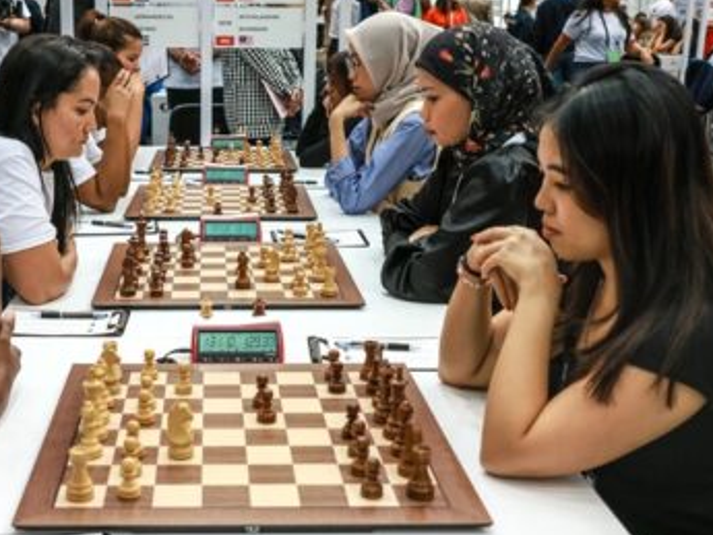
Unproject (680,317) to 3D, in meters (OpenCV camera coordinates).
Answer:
(0.40, 0.06, 1.38)

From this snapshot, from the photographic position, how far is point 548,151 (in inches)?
59.4

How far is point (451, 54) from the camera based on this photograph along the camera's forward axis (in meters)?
2.43

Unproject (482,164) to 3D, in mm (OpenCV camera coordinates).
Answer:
(248, -207, 2127)

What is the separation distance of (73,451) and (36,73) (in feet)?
4.49

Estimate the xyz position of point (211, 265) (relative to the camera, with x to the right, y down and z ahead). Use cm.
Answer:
(-35, -1, 252)

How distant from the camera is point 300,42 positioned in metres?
5.59

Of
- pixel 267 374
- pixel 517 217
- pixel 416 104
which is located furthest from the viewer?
pixel 416 104

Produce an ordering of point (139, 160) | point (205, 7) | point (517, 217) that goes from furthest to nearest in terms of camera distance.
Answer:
1. point (205, 7)
2. point (139, 160)
3. point (517, 217)

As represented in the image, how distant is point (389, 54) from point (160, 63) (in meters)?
2.80

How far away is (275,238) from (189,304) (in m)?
0.70

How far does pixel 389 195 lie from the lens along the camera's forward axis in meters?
3.22

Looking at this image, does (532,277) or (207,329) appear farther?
(207,329)

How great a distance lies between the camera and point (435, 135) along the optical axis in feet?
8.35

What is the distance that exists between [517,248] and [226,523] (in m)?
0.61

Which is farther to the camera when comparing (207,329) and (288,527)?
(207,329)

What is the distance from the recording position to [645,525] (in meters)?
1.53

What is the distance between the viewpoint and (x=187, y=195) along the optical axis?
137 inches

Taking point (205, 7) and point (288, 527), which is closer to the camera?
point (288, 527)

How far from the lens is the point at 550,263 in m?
1.55

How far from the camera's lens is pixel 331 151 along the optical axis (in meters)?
4.26

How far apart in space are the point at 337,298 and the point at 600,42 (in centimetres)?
697

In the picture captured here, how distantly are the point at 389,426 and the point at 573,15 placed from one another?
782 centimetres
